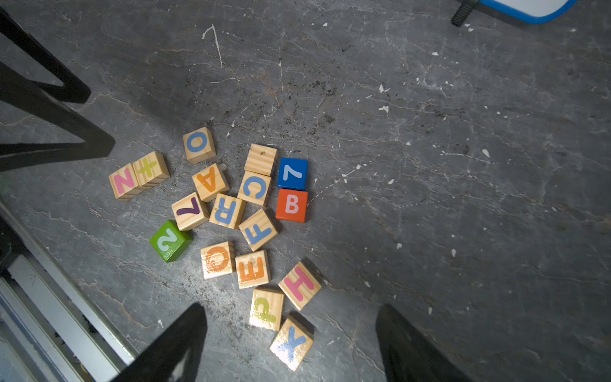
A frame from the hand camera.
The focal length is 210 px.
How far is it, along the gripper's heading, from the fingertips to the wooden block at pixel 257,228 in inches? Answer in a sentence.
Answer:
The axial distance from the jaws to the wooden block at pixel 257,228 is 4.5 in.
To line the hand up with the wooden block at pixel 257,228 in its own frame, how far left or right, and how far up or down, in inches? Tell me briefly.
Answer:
You'd move 1.5 in left and 1.6 in down.
